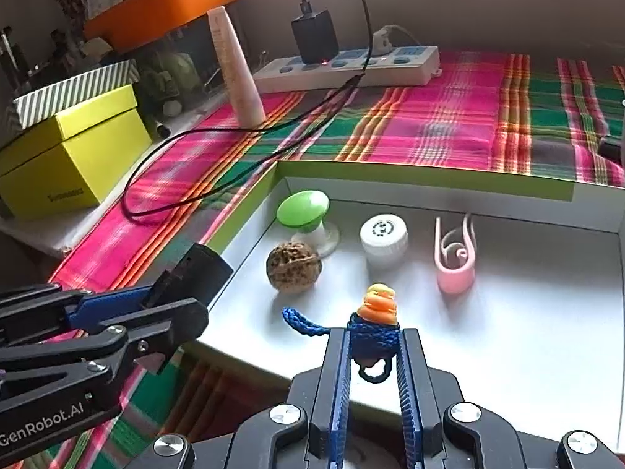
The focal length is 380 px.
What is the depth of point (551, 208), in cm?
20.8
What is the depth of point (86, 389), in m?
0.09
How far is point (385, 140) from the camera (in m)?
0.32
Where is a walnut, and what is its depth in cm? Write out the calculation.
Pixel: (294, 266)
Edges: (266, 267), (322, 267)
Apparent span = 322 - 266 = 56 px
True span: about 3.2 cm
Distance = focal length * true span / apparent span = 380 * 3.2 / 56 = 21.7 cm
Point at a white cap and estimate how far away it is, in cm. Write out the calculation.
Pixel: (383, 235)
Edges: (379, 214), (390, 266)
Apparent span = sqrt((390 - 379)^2 + (266 - 214)^2) = 53 px
True span: about 3.1 cm
Distance = focal length * true span / apparent span = 380 * 3.1 / 53 = 22.2 cm
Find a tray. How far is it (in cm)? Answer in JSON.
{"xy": [552, 338], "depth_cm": 16.7}
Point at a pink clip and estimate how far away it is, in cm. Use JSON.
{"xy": [452, 249], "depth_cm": 20.6}
